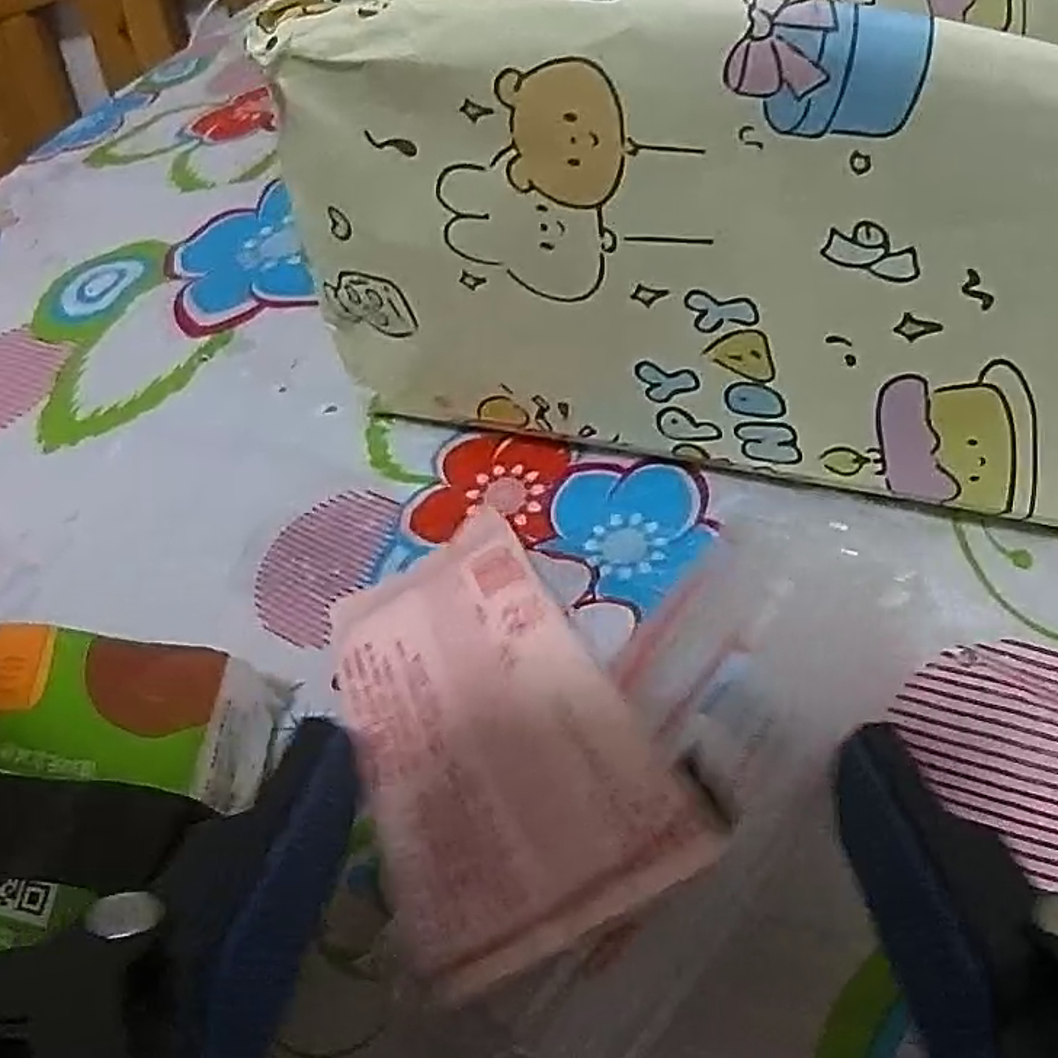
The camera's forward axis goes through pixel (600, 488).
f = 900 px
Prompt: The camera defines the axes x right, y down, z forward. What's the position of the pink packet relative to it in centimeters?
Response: [-1.1, 4.7, 13.9]

